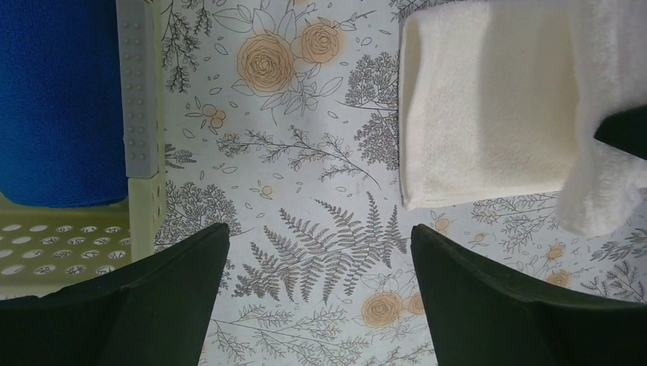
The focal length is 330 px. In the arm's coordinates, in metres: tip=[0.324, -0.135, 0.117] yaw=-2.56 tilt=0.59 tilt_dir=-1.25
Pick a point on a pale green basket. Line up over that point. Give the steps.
Pale green basket: at (65, 245)
Going straight down, the gripper lands at: (296, 169)
Offset right in the picture ≈ -0.146 m
Offset up in the picture ≈ -0.032 m
Picture right, in the arm's axes = (cos(yaw), sin(yaw)) = (cos(-2.56), sin(-2.56)) = (-0.836, -0.549)
Picture up, in the arm's axes = (-sin(yaw), cos(yaw)) = (0.549, -0.836)
Move = offset right × picture right + offset up × picture up = -0.146 × (-0.836, -0.549) + (-0.032) × (0.549, -0.836) = (0.104, 0.107) m
Target = tip + move = (0.324, -0.135) + (0.104, 0.107) = (0.428, -0.028) m
Distance to move = √(0.104² + 0.107²) = 0.149 m
Lined up already (within 0.02 m)? 0.149 ≥ 0.02, so no
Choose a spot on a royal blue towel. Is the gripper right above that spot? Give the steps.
Royal blue towel: at (61, 125)
Going straight down, the gripper lands at: (296, 169)
Offset right in the picture ≈ -0.124 m
Offset up in the picture ≈ 0.042 m
Picture right, in the arm's axes = (cos(yaw), sin(yaw)) = (cos(-2.56), sin(-2.56)) = (-0.836, -0.549)
Picture up, in the arm's axes = (-sin(yaw), cos(yaw)) = (0.549, -0.836)
Move = offset right × picture right + offset up × picture up = -0.124 × (-0.836, -0.549) + 0.042 × (0.549, -0.836) = (0.127, 0.033) m
Target = tip + move = (0.324, -0.135) + (0.127, 0.033) = (0.451, -0.102) m
Distance to move = √(0.127² + 0.033²) = 0.131 m
Lined up (within 0.02 m)? 0.131 ≥ 0.02, so no
